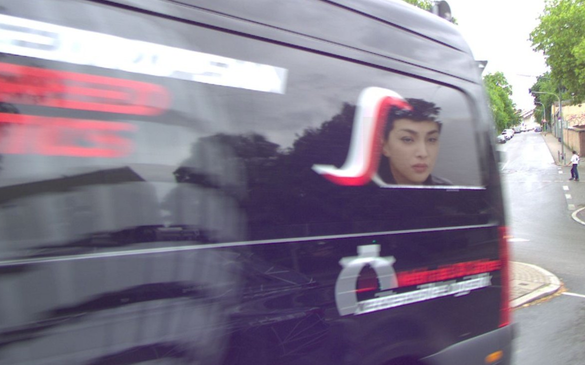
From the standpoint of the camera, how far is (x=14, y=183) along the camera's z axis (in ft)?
4.54

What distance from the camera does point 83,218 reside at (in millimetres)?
1481

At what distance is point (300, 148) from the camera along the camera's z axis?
1967 mm

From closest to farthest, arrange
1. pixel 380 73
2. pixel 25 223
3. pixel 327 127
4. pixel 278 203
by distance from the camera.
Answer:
pixel 25 223
pixel 278 203
pixel 327 127
pixel 380 73

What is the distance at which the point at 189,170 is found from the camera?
1.69m

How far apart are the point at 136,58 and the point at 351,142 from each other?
0.95 metres

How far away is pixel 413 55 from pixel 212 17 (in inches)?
42.2

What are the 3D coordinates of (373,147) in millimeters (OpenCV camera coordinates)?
(360, -151, 2168)

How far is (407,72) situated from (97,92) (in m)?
1.50

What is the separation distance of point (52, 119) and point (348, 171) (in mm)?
1173

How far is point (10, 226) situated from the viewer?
53.9 inches

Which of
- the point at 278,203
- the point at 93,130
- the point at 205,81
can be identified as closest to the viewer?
the point at 93,130

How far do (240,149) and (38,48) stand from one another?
26.9 inches

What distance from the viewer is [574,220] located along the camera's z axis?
60.9 feet

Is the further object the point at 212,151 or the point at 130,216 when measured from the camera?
the point at 212,151

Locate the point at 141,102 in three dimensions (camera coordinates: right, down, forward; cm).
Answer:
(-47, -24, 158)

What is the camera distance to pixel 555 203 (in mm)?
21742

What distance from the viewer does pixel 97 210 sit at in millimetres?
1481

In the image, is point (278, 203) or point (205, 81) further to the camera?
point (278, 203)

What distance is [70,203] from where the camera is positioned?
1.47m

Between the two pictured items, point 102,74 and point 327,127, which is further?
point 327,127

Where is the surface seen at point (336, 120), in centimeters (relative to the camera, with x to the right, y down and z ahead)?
(19, -25, 208)

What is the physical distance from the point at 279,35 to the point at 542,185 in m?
28.8
